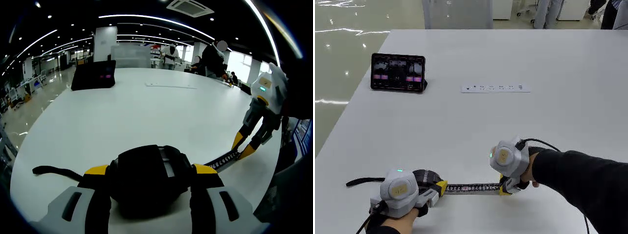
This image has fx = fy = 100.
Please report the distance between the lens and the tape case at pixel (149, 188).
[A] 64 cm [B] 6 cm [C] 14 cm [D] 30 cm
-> B
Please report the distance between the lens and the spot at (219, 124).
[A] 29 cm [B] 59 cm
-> A
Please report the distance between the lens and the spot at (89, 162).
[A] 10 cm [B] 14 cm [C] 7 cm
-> B
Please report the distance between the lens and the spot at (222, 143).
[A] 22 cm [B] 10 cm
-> A
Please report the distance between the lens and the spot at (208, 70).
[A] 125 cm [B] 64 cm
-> A
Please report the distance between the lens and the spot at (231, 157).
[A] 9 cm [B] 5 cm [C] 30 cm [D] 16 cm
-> D
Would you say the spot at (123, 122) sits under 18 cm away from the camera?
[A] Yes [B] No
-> B
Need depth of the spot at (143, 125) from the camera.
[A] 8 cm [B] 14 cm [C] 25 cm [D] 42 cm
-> C
